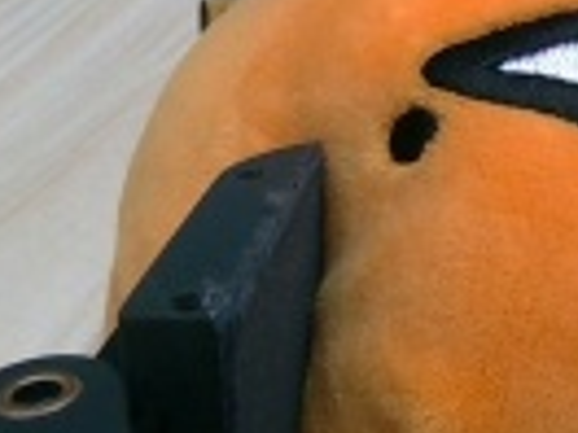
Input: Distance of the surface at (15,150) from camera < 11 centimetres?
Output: nope
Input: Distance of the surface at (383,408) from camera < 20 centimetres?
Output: yep
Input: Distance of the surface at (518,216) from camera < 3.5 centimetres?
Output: nope
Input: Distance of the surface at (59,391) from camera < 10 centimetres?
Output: yep
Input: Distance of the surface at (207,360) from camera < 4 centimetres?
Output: nope
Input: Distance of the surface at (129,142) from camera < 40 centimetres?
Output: yep
